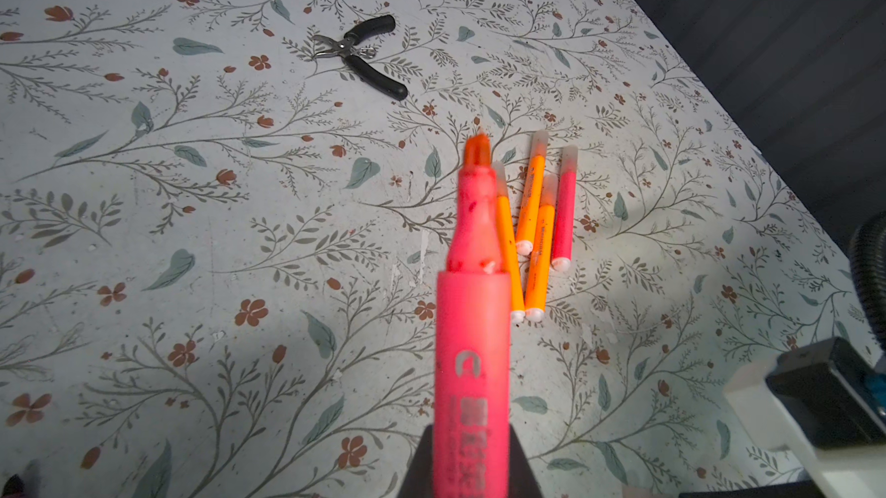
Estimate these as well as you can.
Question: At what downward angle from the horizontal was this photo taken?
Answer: 60°

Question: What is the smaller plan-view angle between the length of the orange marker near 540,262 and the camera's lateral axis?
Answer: 74°

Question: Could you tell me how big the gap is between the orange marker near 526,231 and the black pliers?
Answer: 0.124 metres

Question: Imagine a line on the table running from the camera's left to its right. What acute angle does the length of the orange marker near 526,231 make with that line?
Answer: 74°

